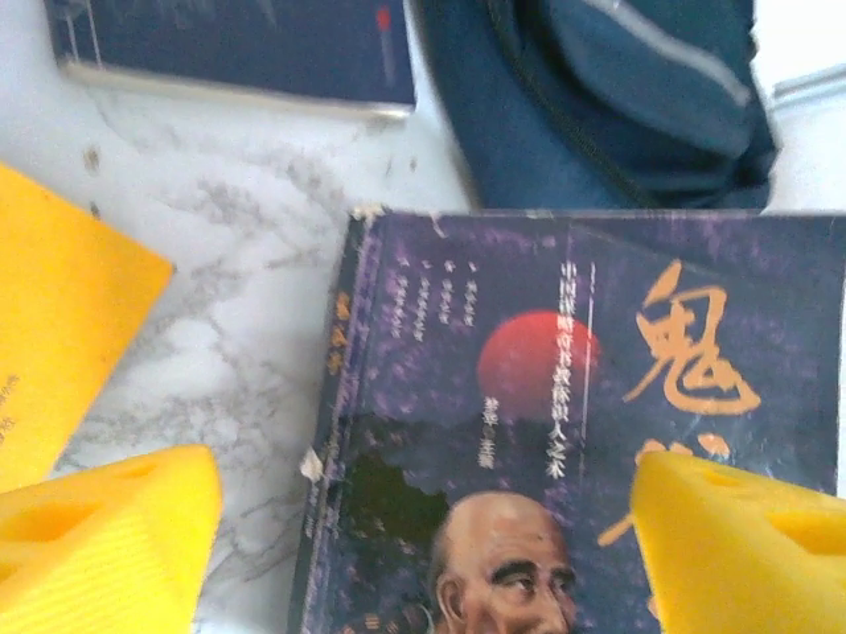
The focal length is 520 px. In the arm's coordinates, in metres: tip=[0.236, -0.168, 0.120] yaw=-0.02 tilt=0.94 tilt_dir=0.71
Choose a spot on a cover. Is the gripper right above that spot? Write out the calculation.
Cover: pixel (529, 396)
Where the gripper would land: (193, 412)
Error right in the image ≈ 0.071 m
Error up in the image ≈ 0.007 m
Image right, in the arm's axes = (cos(yaw), sin(yaw)) = (cos(-0.02), sin(-0.02)) = (1.000, -0.020)
Image up, in the arm's axes = (-sin(yaw), cos(yaw)) = (0.020, 1.000)
Move = error right × image right + error up × image up = 0.071 × (1.000, -0.020) + 0.007 × (0.020, 1.000) = (0.071, 0.006) m
Target = tip + move = (0.236, -0.168) + (0.071, 0.006) = (0.307, -0.162) m
Distance to move = √(0.071² + 0.006²) = 0.071 m
Lined up (within 0.02 m)? 0.071 ≥ 0.02, so no
